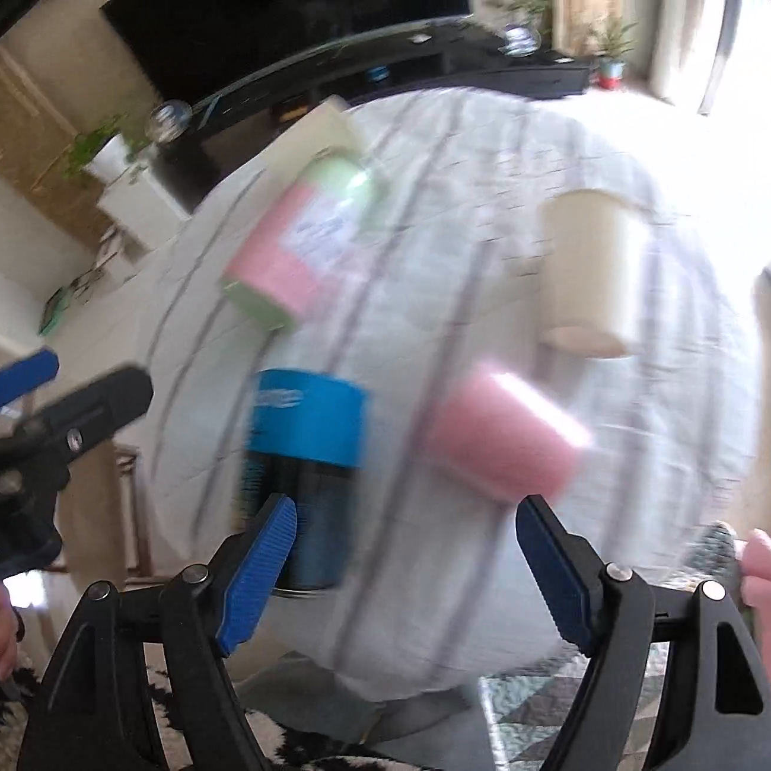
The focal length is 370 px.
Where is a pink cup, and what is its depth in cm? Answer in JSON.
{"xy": [501, 437], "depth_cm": 15.3}
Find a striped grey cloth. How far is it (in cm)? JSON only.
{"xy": [439, 603], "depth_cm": 18.6}
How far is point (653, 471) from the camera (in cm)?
18.1
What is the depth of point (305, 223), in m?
0.205
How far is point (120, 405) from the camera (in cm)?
8.5
